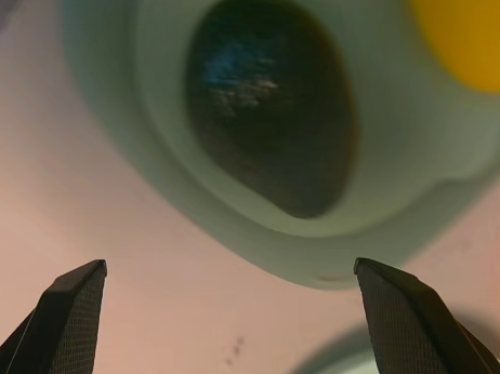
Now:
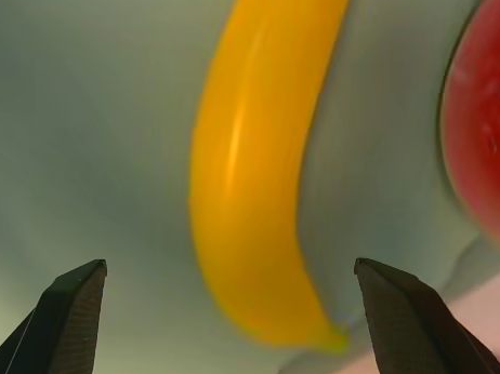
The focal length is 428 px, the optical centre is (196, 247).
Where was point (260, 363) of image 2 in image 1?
[488, 142]
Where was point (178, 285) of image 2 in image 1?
[400, 87]
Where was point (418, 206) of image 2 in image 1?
out of view
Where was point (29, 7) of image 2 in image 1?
out of view
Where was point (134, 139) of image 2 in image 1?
out of view
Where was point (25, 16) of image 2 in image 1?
out of view
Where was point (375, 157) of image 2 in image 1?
out of view
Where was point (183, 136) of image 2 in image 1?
out of view
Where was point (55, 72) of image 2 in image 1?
out of view
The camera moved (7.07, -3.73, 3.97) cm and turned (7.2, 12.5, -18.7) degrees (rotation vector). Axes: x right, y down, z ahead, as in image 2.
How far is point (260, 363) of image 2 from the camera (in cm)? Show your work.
Match in image 1: (488, 142)
Lens distortion: small
Corrected for the turn = (488, 142) rotated by (-7.2, -12.5, 18.7) degrees = (374, 278)
Shift in x = 374 - 260 = 114 px
Pixels from centre = 374 - 196 = 178 px
Depth = (focal length * move right - pixels from centre * move ahead) / shift = (428 * 7.07 - 178 * 3.97) / 114 = (3025.96 - 706.66) / 114 = 2319.3 / 114 = 20.3 cm
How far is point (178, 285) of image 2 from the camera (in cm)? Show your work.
Match in image 1: (400, 87)
Lens distortion: small
Corrected for the turn = (400, 87) rotated by (-7.2, -12.5, 18.7) degrees = (319, 206)
Shift in x = 319 - 178 = 141 px
Pixels from centre = 319 - 196 = 123 px
Depth = (focal length * move right - pixels from centre * move ahead) / shift = (428 * 7.07 - 123 * 3.97) / 141 = (3025.96 - 488.31) / 141 = 2537.65 / 141 = 18.0 cm
